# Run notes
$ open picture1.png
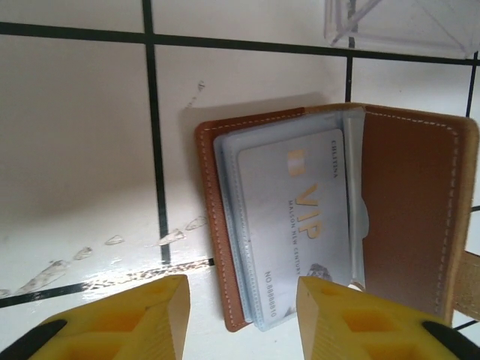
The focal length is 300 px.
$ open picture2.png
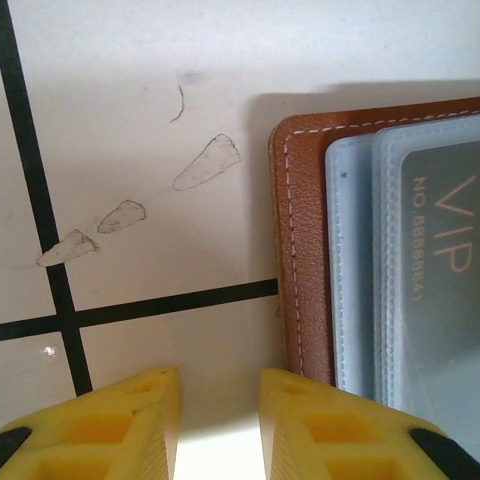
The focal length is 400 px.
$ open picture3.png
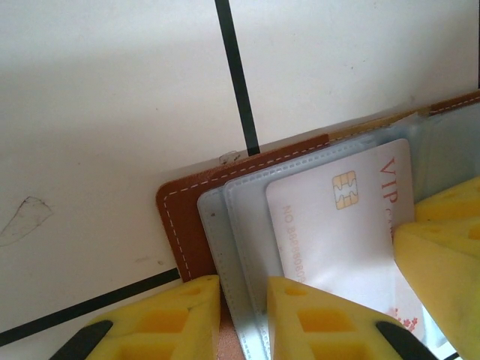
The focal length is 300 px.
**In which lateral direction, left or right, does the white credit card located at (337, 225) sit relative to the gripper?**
right

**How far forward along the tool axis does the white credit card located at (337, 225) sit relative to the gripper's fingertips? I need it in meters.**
0.011 m

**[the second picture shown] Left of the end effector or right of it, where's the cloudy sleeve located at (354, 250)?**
right

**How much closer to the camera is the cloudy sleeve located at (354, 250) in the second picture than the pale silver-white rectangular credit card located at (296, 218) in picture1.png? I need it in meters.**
0.062 m

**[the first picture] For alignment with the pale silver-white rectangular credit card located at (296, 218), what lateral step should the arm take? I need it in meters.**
right: 0.026 m

